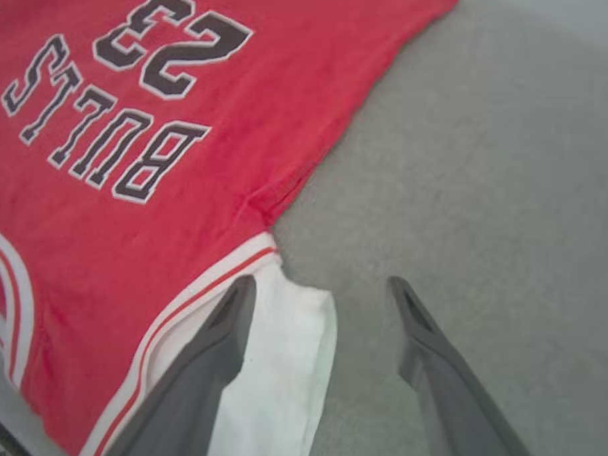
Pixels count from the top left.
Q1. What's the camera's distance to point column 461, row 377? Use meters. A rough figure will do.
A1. 0.07

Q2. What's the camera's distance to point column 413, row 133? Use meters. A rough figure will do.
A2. 0.22

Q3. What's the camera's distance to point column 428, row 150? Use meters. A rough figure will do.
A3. 0.22

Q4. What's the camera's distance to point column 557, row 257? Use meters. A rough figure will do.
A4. 0.19

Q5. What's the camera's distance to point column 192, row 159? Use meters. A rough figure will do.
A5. 0.22

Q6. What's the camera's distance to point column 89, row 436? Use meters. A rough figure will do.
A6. 0.17

